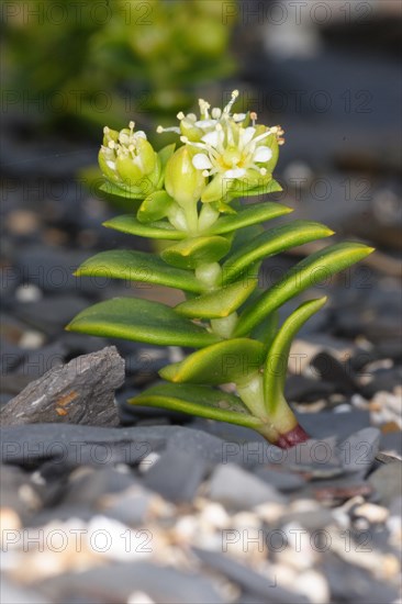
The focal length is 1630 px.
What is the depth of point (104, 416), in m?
0.215
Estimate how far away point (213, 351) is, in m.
0.203
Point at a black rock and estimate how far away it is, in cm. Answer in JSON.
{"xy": [176, 474], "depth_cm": 18.9}
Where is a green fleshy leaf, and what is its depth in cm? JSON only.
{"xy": [141, 323], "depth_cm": 20.9}
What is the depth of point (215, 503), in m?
0.185
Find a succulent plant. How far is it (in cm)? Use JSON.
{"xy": [212, 266], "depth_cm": 20.9}
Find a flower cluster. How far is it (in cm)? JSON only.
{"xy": [198, 158], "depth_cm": 20.2}
